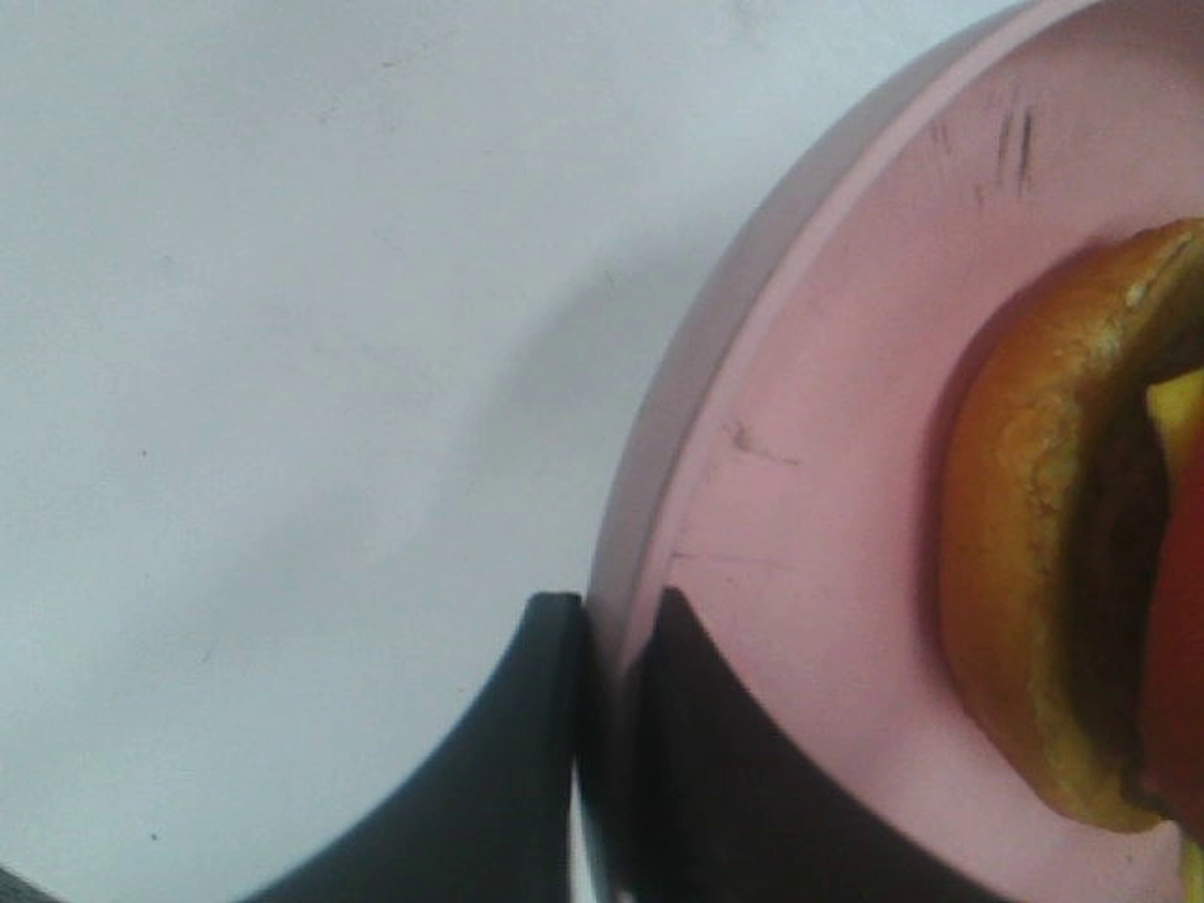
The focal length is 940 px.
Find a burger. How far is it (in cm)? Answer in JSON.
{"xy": [1054, 546], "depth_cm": 12.7}
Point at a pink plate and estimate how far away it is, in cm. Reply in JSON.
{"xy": [791, 488], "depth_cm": 12.7}
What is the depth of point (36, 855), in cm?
21.4
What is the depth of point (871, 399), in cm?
13.2
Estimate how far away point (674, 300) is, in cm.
30.4
